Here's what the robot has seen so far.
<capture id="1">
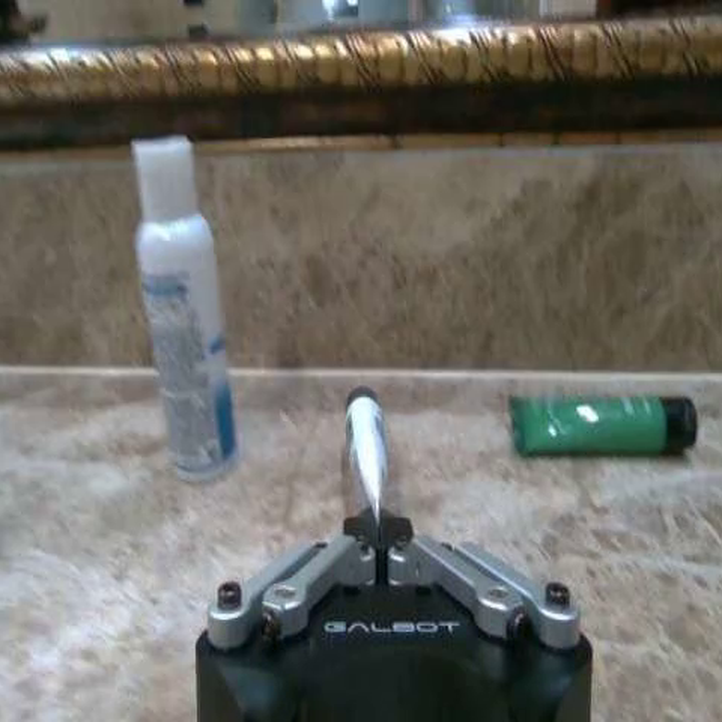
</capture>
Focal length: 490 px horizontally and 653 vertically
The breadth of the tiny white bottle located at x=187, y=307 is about 3.7 centimetres.
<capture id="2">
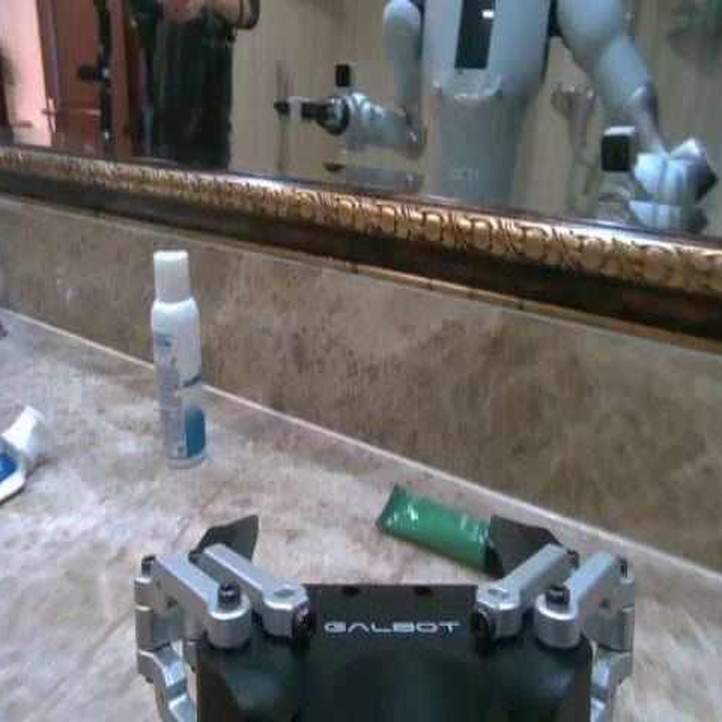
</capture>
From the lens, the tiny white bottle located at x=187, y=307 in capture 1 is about 25.0 centimetres away.
